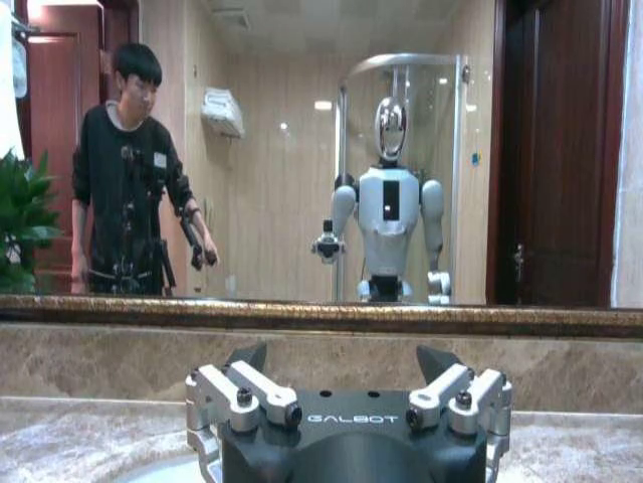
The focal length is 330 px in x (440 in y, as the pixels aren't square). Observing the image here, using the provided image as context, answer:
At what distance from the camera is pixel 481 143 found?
7.119 feet

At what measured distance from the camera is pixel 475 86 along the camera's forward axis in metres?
2.252

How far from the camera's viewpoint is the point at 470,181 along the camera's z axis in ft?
7.459

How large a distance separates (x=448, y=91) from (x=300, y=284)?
176.9 centimetres

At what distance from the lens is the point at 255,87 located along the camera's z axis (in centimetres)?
314.0

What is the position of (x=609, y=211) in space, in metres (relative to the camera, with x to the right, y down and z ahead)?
(1.094, -0.101, 1.272)

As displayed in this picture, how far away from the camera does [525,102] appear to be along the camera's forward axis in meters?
1.737

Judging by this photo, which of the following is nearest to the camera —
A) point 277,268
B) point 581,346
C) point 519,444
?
point 519,444

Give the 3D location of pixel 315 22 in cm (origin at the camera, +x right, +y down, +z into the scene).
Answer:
(-10.9, -140.7, 272.9)

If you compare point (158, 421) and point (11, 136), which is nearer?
point (158, 421)

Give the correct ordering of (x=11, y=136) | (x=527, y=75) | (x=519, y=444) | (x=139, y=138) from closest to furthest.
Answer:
1. (x=519, y=444)
2. (x=11, y=136)
3. (x=139, y=138)
4. (x=527, y=75)

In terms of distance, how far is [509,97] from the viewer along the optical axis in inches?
70.54

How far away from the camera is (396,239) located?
3.711 feet

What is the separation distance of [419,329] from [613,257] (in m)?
1.040

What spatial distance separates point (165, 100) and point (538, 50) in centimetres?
218.4

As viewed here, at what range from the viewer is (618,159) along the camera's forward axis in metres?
1.232

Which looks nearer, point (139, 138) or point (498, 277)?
point (139, 138)

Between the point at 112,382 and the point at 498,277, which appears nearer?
the point at 112,382

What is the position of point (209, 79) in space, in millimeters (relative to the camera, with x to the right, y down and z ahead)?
(-939, -979, 2549)

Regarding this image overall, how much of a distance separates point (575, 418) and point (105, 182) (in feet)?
5.468

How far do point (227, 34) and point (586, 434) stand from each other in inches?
121.98

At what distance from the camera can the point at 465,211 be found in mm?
2334

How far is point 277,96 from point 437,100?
1.503 m
